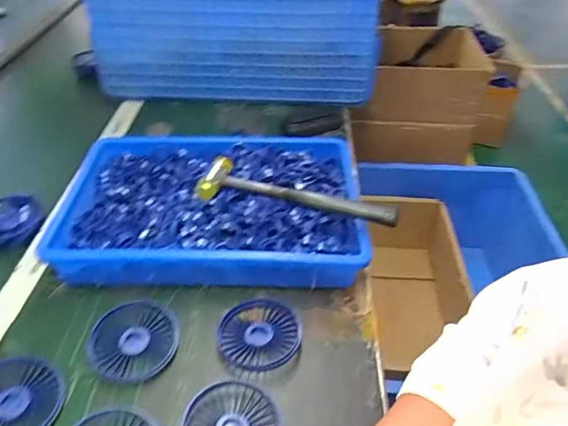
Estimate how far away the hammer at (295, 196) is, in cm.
52.9
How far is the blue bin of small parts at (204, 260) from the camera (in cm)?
58.1
